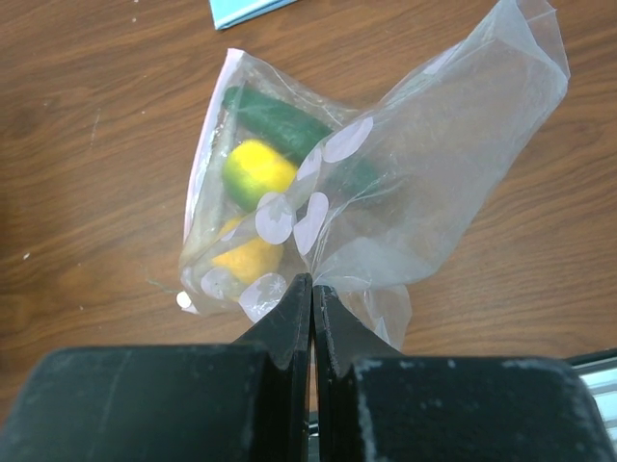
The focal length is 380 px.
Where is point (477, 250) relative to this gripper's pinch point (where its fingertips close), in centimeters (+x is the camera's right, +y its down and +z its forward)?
(14.6, -0.6, 18.9)

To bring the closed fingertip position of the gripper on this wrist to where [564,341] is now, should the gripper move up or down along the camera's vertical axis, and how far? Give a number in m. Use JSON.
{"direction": "down", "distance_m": 0.073}

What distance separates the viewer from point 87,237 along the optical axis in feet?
1.31

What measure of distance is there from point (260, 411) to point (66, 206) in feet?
1.49

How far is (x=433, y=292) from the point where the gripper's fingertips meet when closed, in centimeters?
22.5

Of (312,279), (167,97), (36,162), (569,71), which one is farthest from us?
(36,162)

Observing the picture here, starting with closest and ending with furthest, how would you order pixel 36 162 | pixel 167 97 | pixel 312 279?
1. pixel 312 279
2. pixel 167 97
3. pixel 36 162

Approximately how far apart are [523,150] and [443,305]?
15.4 centimetres

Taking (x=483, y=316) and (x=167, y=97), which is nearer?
(x=483, y=316)

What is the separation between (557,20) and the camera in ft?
1.07

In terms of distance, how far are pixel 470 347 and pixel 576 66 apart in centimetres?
26.2

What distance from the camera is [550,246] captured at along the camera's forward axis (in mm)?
328

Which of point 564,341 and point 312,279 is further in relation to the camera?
point 564,341

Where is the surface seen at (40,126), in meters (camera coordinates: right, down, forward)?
(-0.302, -0.121, 0.409)

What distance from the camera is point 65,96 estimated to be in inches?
15.91

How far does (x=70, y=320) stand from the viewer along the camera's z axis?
404 mm

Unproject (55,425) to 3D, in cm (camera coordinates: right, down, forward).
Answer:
(-2.1, 1.5, 3.0)

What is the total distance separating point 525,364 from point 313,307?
3.10 inches

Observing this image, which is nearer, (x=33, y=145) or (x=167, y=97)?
(x=167, y=97)

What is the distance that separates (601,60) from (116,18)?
0.47 meters

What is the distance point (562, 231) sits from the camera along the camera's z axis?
0.33 m

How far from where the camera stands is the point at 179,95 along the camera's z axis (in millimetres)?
383

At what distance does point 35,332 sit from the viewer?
1.351 ft

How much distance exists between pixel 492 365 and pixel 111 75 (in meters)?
0.47

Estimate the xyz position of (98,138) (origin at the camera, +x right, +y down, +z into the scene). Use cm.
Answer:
(-23.0, -10.5, 39.8)

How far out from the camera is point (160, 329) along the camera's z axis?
38.8 cm

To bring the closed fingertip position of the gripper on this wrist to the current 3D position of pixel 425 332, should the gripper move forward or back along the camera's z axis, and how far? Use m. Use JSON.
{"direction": "forward", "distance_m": 0.197}
